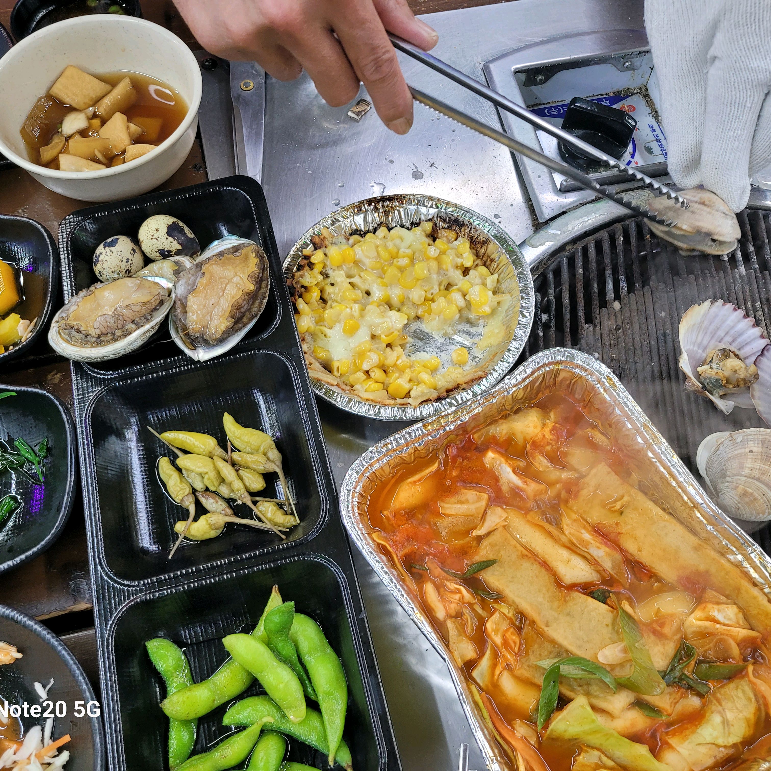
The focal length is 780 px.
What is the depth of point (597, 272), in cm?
45.4
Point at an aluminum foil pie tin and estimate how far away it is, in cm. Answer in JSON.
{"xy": [422, 341], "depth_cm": 45.0}
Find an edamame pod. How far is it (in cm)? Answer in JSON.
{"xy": [323, 676], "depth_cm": 36.0}
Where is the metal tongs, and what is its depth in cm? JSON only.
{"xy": [541, 126], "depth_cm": 40.0}
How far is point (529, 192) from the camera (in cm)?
47.2
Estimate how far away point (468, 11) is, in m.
0.523
